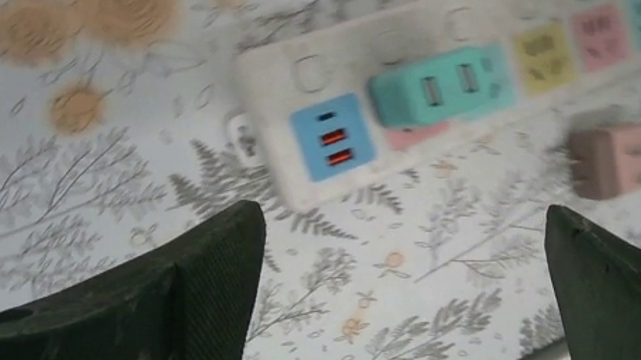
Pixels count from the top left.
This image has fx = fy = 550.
If you counted objects on each side of the photo's vertical midline, which side's count, right or left, would leave out the teal plug at (433, 90)? left
If this image were rotated a full 360 degrees, on which side of the blue outlet at (329, 128) would the teal plug at (433, 90) be, right or left? right
